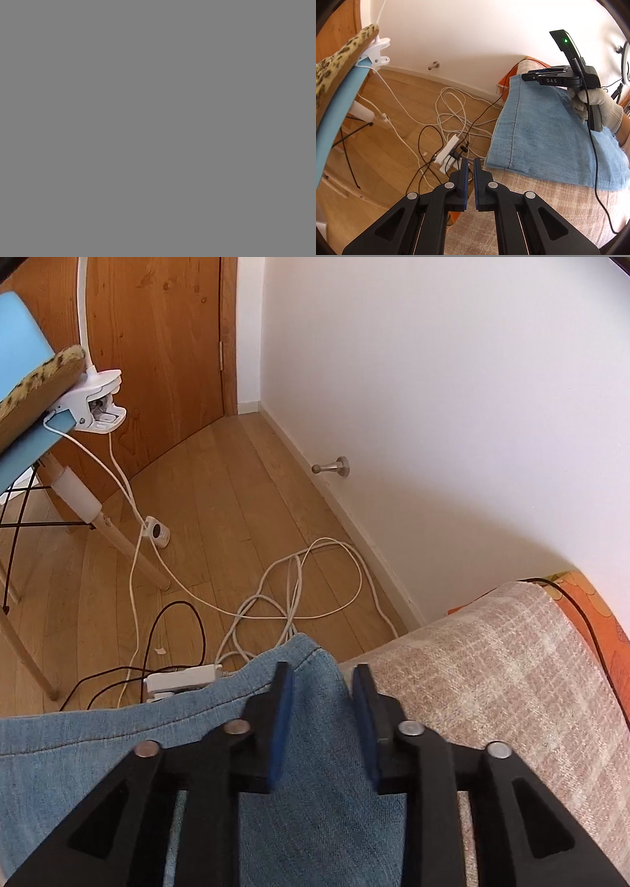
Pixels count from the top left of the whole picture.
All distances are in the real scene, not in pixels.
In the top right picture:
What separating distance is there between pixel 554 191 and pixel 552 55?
1.746 ft

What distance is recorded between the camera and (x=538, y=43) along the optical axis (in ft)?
1.148

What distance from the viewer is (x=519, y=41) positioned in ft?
1.268

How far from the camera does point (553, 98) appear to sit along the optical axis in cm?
19.4

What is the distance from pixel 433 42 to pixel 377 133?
0.576 m

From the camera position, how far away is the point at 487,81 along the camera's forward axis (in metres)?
0.616

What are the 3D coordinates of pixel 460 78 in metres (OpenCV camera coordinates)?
(-0.063, -0.308, 0.664)

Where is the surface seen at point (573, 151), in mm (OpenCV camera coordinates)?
(164, 33, 139)

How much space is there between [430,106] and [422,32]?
45.3cm

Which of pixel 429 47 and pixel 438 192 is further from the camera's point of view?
pixel 429 47

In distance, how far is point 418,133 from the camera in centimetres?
52.6

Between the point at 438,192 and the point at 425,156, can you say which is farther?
the point at 425,156

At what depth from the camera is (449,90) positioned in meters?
0.701

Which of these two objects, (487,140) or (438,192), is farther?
(487,140)

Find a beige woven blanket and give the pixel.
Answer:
(566, 203)

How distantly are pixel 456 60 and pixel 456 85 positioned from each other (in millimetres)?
166

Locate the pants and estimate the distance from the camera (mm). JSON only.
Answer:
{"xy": [547, 137], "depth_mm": 152}

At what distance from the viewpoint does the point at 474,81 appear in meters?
0.650

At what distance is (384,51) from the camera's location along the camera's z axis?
0.648 m
